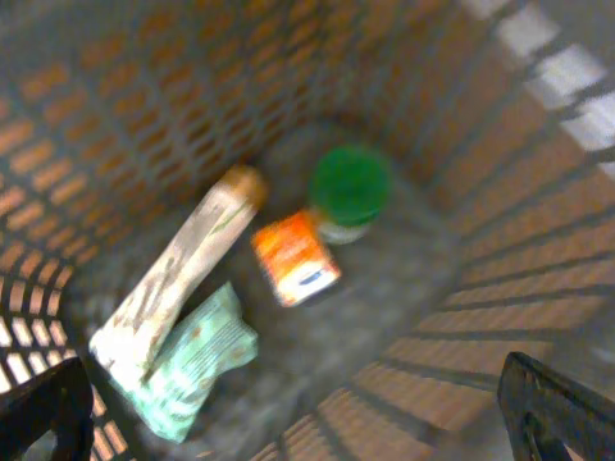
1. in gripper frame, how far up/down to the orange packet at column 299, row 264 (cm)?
It's 12.1 centimeters down in the gripper's frame.
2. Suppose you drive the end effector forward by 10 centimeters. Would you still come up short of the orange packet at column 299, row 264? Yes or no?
yes
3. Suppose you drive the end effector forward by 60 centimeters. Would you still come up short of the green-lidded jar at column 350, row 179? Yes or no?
no
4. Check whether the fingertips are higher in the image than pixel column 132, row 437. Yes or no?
Yes.
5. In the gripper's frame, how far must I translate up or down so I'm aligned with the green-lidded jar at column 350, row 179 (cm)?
It's 4.4 centimeters down.
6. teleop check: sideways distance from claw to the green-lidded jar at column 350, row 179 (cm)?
Approximately 4.4 centimeters to the right.
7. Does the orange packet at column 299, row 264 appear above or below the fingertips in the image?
In the image, the orange packet at column 299, row 264 is above the fingertips.
